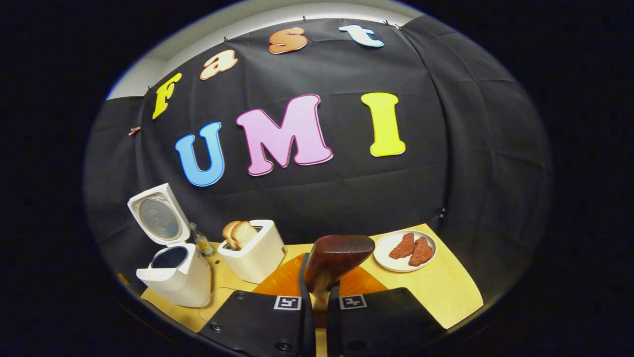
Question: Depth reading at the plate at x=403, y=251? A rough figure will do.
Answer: 0.40 m

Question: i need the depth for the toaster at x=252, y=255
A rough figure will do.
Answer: 0.37 m

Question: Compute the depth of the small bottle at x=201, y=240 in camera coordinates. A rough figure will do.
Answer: 0.52 m

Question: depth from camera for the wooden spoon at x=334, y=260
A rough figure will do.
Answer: 0.06 m

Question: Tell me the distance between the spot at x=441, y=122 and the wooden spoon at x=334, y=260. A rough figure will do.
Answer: 0.85 m

